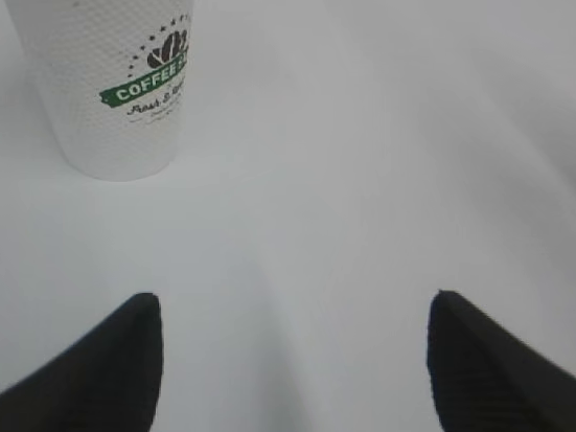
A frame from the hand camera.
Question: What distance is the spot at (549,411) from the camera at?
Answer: Roughly 7.3 cm.

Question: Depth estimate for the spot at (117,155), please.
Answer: Roughly 23.7 cm.

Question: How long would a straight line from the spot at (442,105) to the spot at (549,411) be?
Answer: Roughly 28.7 cm.

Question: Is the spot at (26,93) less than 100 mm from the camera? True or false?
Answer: False.

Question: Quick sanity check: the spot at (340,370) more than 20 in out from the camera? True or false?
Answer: False.

